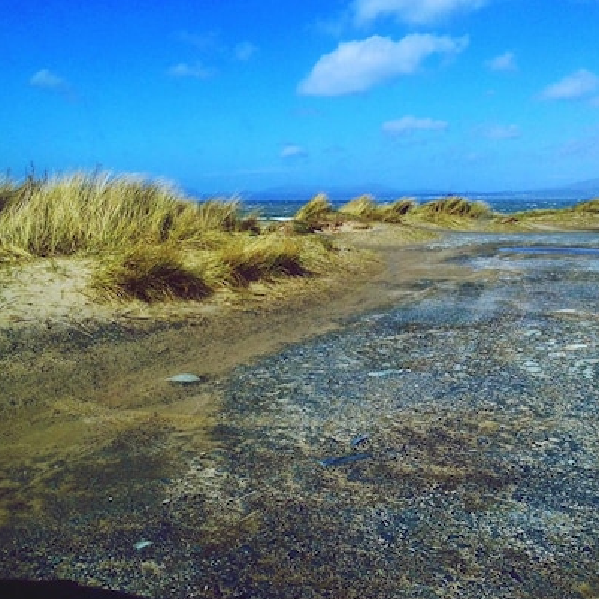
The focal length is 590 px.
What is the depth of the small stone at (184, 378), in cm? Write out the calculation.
Edges: (166, 380), (201, 377)
Physical span ≈ 22.9 cm
Apparent span = sqrt((201 - 166)^2 + (380 - 377)^2) = 35 px
Depth = focal length * physical span / apparent span = 590 * 22.9 / 35 = 386.0 cm
